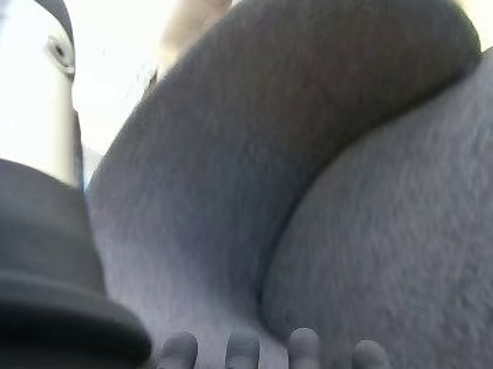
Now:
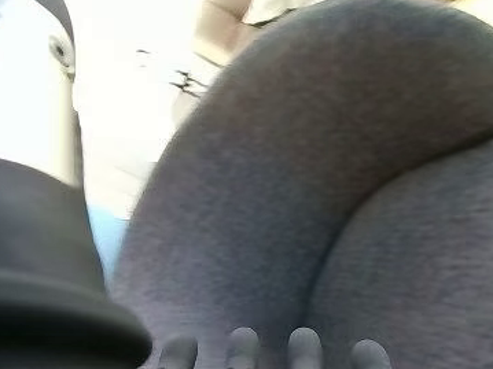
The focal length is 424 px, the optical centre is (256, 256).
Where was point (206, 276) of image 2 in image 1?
[175, 227]
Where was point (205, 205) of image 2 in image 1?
[176, 161]
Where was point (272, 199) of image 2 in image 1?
[241, 160]
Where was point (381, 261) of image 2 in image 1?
[342, 207]
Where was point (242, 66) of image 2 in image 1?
[220, 30]
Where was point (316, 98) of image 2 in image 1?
[287, 57]
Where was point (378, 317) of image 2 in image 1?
[340, 251]
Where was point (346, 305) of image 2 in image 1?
[310, 250]
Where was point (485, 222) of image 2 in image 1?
[435, 154]
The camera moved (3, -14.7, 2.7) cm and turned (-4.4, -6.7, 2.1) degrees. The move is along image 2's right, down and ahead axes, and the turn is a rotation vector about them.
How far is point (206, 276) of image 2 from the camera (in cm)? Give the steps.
Same point in image 1: (175, 227)
Lens distortion: small
Without the rotation = (175, 227) rotated by (4.4, 6.7, -2.1) degrees = (223, 197)
Disparity in y = 197 − 276 = -79 px
Pixels from centre = 197 − 256 = -59 px
Depth = (focal length × move down − pixels from centre × move ahead) / disparity = (424 × (-14.7) − (-59) × 2.7) / (-79) = (-6232.8 − (-159.3)) / (-79) = -6073.5 / (-79) = 76.9 cm
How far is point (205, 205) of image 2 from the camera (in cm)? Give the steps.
Same point in image 1: (176, 161)
Lens distortion: small
Without the rotation = (176, 161) rotated by (4.4, 6.7, -2.1) degrees = (221, 130)
Disparity in y = 130 − 205 = -75 px
Pixels from centre = 130 − 256 = -126 px
Depth = (focal length × move down − pixels from centre × move ahead) / disparity = (424 × (-14.7) − (-126) × 2.7) / (-75) = (-6232.8 − (-340.2)) / (-75) = -5892.6 / (-75) = 78.6 cm
